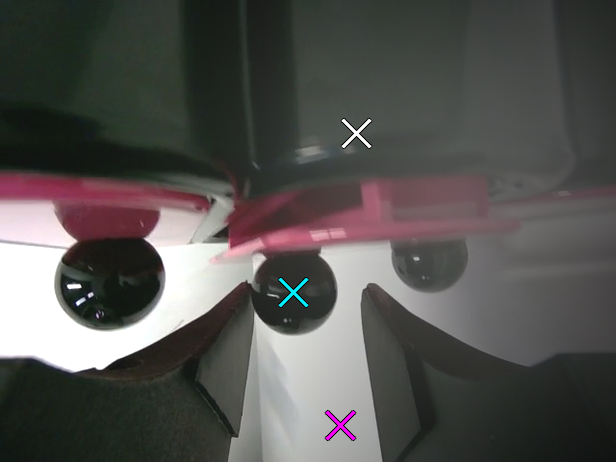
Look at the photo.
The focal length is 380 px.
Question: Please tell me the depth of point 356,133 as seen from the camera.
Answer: Approx. 1.8 inches.

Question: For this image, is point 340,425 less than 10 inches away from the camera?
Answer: No.

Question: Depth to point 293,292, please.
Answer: Approx. 5.1 inches.

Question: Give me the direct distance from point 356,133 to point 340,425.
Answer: Approx. 13.6 inches.

